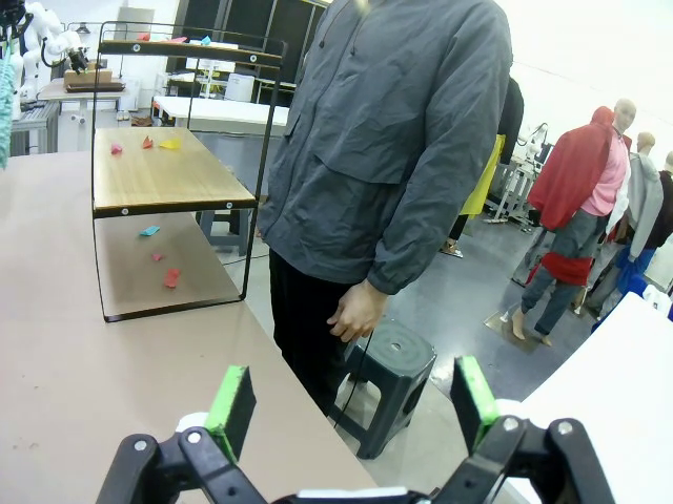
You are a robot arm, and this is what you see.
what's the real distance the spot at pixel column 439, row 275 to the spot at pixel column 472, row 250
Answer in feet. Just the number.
3
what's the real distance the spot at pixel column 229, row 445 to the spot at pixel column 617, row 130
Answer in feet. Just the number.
8
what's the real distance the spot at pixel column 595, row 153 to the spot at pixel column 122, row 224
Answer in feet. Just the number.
7
